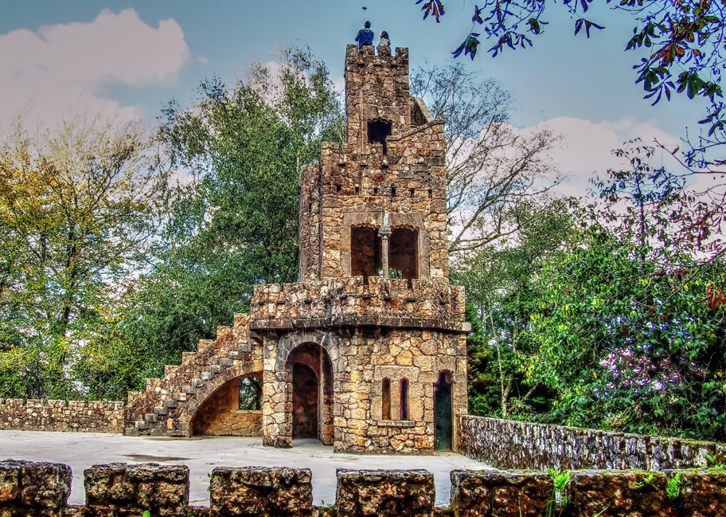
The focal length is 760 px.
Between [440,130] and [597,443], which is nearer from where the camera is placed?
[597,443]

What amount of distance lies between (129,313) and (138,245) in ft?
12.3

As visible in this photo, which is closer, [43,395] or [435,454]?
[435,454]

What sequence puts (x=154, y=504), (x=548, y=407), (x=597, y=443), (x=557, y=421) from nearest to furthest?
(x=154, y=504) → (x=597, y=443) → (x=557, y=421) → (x=548, y=407)

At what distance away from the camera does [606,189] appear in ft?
36.2

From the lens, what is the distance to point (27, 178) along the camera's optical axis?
25.4 metres

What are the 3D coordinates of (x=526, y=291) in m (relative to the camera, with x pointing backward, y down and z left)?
(-23.42, 1.01, -5.05)

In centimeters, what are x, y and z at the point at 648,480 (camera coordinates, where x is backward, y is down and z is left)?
(-420, 123, -157)

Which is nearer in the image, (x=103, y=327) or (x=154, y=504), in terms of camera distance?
(x=154, y=504)

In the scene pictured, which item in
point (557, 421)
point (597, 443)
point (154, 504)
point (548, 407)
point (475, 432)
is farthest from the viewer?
point (548, 407)

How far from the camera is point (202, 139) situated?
26.8 m

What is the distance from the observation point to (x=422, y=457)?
13.0 meters

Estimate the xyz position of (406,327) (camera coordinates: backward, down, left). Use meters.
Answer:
(-13.97, 1.26, -0.80)

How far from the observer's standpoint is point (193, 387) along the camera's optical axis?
18662 millimetres

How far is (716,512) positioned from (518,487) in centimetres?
110

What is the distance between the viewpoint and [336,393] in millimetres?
13849

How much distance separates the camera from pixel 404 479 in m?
4.13

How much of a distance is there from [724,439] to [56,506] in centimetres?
862

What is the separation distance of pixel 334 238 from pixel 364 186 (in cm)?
163

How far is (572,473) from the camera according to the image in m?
4.20

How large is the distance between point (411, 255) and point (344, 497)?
679 inches

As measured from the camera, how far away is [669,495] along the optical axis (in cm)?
419

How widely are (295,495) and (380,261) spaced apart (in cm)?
1708
